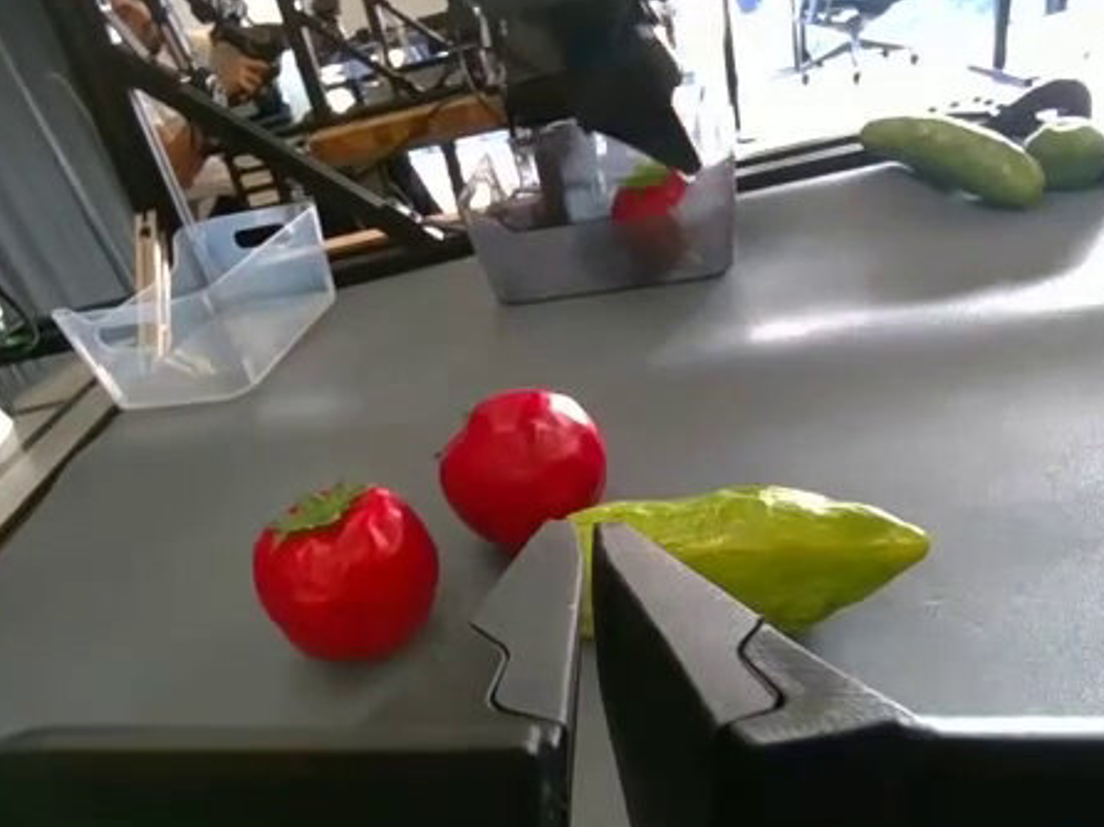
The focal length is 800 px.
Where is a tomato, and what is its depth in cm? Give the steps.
Pixel: (342, 555)
Endpoints: (294, 505), (405, 641)
Size in the image = sqrt((405 - 294)^2 + (641 - 505)^2) = 176 px
True size ≈ 6.7 cm
Depth = focal length * true size / size in the image = 800 * 6.7 / 176 = 30.5 cm
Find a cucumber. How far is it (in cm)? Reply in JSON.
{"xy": [954, 152], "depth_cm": 59.2}
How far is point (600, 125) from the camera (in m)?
0.499
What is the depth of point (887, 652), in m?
0.254
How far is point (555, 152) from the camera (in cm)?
57.9
